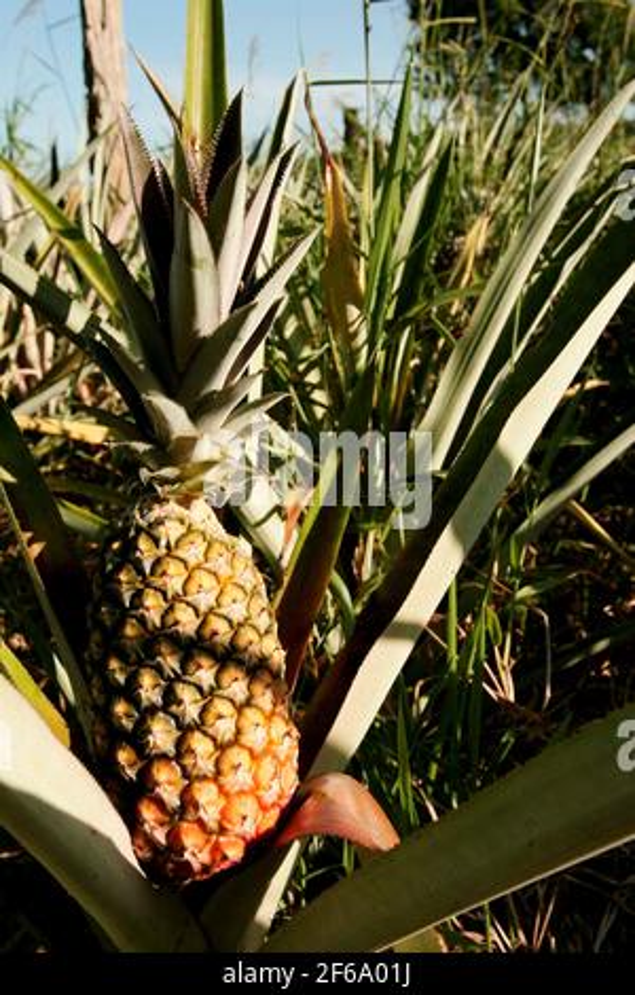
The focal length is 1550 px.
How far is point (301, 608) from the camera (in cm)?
80.6
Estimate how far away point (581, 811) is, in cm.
56.5
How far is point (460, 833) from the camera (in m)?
0.599
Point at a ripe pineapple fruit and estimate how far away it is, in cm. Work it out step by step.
Location: (170, 543)
Endpoints: (189, 879), (233, 104)
Size in pixels = sqrt((233 - 189)**2 + (879 - 104)**2) = 776 px
Actual size ~ 36.6 cm
Depth = focal length * actual size / size in pixels = 1550 * 36.6 / 776 = 73.1 cm
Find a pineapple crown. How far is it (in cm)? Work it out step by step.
Location: (197, 297)
Endpoints: (180, 479), (240, 94)
Size in pixels = sqrt((240 - 180)**2 + (479 - 94)**2) = 390 px
Actual size ~ 18.6 cm
Depth = focal length * actual size / size in pixels = 1550 * 18.6 / 390 = 73.9 cm
